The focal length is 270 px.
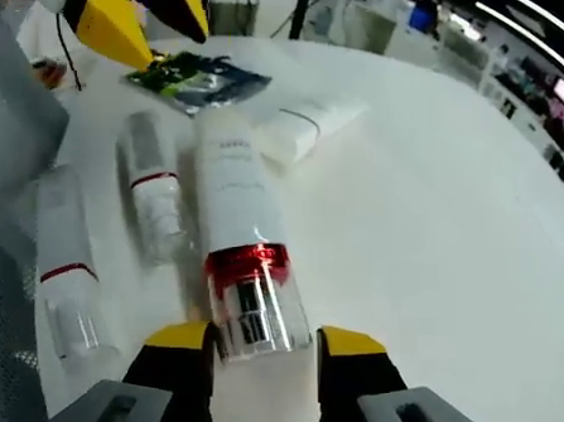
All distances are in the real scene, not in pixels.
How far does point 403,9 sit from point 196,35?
3236 mm

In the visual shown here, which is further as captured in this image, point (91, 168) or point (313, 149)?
point (313, 149)

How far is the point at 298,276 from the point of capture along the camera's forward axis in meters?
0.151

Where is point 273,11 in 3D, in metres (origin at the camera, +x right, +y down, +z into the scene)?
(-0.037, -1.406, 1.505)

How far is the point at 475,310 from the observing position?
0.159 m

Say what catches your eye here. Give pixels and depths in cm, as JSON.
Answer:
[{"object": "white table", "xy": [452, 255], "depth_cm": 18.9}, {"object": "large white bottle", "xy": [236, 184], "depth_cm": 13.0}, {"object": "white tube", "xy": [307, 125], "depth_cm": 20.1}, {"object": "dark sachet", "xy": [198, 81], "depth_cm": 26.7}]

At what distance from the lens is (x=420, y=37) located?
1997 mm

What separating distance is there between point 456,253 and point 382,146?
13.4 cm

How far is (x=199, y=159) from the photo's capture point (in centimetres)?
14.4

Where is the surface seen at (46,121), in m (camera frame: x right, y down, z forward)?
(-0.224, -0.085, 0.169)

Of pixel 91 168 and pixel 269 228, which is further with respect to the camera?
pixel 91 168

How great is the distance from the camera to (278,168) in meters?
0.204

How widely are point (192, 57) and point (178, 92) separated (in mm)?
113

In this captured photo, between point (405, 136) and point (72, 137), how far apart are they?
36.0 cm

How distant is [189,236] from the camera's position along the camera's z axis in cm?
13.2

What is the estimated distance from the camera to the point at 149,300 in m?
0.121

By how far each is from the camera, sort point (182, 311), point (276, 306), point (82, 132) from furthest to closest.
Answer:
point (82, 132) > point (182, 311) > point (276, 306)

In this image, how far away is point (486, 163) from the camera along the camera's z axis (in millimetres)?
328
